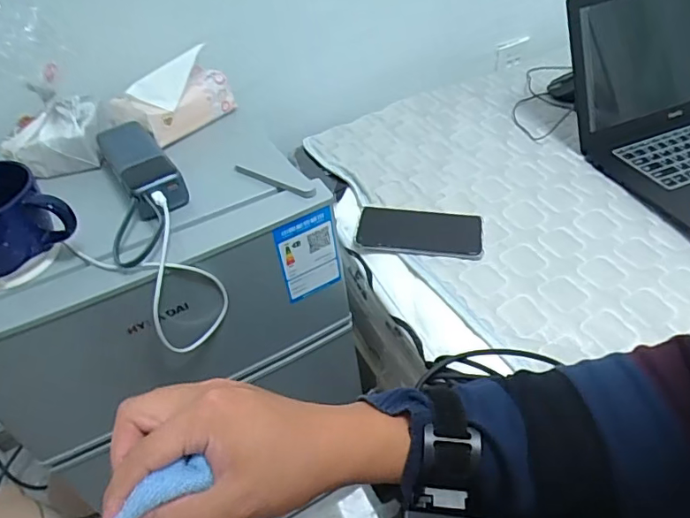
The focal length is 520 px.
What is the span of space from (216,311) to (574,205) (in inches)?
19.90

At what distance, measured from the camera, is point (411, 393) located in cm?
33.7

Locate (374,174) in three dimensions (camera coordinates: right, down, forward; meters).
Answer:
(0.045, -0.130, 0.793)

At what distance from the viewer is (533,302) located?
604 mm

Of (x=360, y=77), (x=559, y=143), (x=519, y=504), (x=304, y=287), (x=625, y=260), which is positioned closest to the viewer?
(x=519, y=504)

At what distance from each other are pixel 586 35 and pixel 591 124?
133mm

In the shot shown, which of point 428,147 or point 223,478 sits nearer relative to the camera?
point 223,478

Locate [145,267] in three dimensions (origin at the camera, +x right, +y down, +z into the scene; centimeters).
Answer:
(-18.3, 0.8, 47.4)

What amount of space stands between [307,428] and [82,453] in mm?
404

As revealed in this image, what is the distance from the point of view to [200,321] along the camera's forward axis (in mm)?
538

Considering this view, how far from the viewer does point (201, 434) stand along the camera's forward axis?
294 mm

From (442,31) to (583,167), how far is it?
47.6 centimetres

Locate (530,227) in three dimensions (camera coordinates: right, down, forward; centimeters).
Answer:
(25.0, -4.2, 69.5)

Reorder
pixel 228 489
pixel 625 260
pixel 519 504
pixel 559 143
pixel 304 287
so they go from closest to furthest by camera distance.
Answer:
pixel 228 489 → pixel 519 504 → pixel 304 287 → pixel 625 260 → pixel 559 143

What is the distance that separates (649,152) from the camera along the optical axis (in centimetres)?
77.4

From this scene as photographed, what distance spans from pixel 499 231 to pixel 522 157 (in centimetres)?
18.0

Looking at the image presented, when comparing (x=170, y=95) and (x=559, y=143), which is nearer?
(x=170, y=95)

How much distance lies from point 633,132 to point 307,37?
625 mm

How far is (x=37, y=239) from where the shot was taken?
48.1 centimetres

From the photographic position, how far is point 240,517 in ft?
0.943

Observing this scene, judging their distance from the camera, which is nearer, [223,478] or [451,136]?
[223,478]

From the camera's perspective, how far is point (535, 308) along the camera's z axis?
0.599m

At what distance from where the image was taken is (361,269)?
666 millimetres
